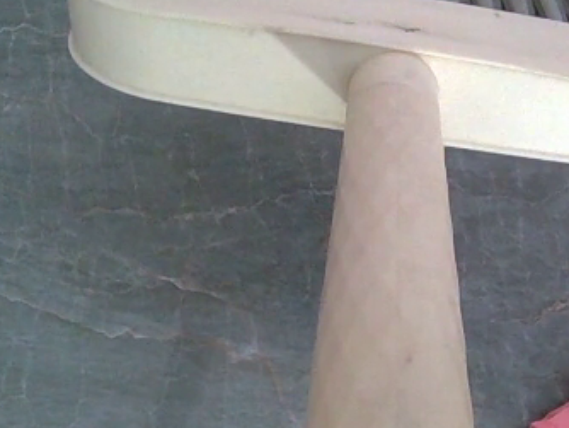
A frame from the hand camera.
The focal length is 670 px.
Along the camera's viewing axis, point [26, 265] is two hundred twenty-seven millimetres out.
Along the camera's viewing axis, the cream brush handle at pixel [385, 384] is eighty-one millimetres out.
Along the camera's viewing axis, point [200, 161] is two hundred fifty-nine millimetres out.
